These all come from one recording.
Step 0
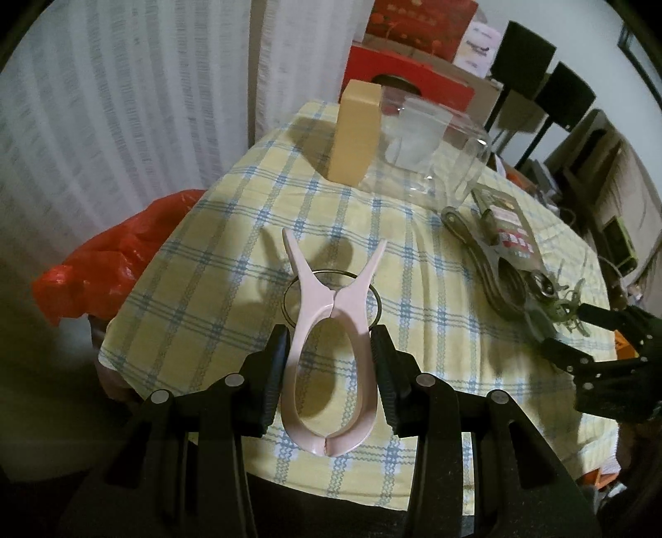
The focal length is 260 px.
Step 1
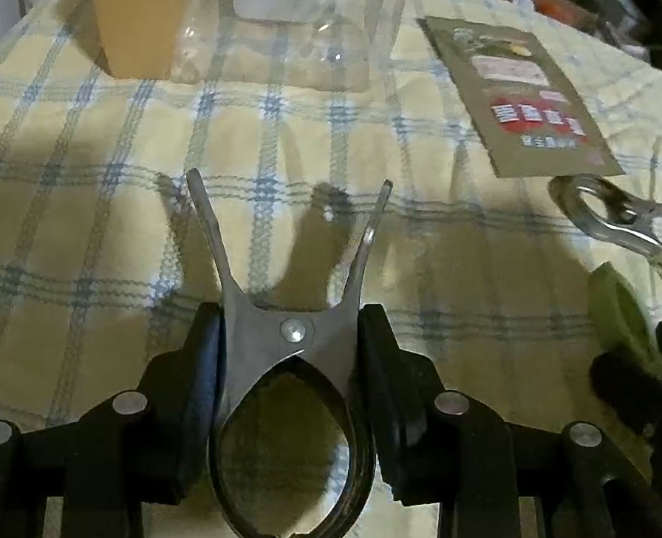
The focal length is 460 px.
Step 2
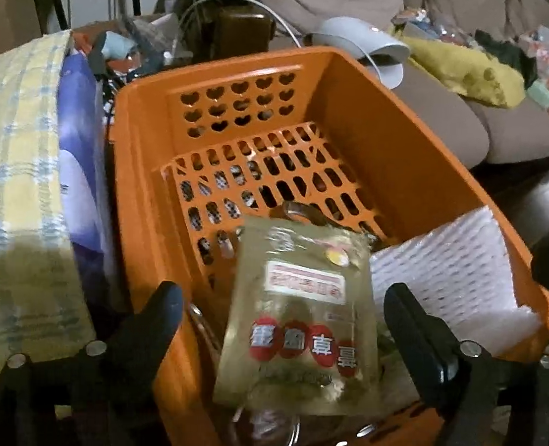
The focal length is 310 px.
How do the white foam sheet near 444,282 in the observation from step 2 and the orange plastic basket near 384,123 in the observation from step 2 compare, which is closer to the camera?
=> white foam sheet
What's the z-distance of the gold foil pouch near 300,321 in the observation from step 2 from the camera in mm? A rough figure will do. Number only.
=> 152
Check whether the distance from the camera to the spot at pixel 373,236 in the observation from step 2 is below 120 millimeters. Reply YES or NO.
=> NO
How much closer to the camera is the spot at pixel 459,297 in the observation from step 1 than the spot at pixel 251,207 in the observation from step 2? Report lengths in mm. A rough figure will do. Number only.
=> 122
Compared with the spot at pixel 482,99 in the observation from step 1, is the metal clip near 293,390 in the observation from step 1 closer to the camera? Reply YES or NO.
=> YES
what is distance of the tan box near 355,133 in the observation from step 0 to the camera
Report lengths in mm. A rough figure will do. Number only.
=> 171
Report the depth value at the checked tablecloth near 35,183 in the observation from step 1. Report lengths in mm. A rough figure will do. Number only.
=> 130
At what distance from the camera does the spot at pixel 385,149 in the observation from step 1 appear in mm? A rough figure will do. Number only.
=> 169
